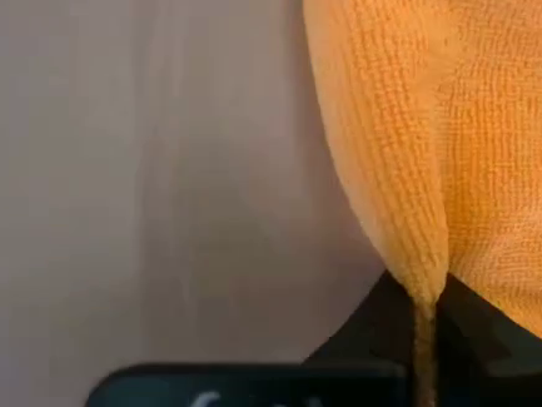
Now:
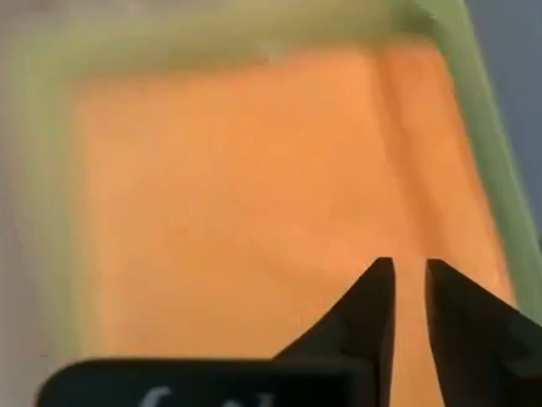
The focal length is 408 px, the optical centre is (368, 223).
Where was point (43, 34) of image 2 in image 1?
out of view
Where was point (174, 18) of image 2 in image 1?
out of view
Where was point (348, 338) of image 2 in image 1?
on the gripper
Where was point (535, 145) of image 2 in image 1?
out of view
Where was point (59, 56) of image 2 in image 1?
out of view
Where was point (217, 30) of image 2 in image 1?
out of view
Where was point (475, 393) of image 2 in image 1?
on the gripper
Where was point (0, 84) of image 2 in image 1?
out of view
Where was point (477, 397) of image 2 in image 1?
on the gripper
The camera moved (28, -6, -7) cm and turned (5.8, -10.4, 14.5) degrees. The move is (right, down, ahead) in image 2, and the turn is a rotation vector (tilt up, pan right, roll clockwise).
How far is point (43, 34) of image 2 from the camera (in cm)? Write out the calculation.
In image 1: out of view, so can't triangulate
Estimated depth ≈ 21.2 cm
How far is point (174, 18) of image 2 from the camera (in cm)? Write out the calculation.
In image 1: out of view, so can't triangulate
Estimated depth ≈ 22.4 cm
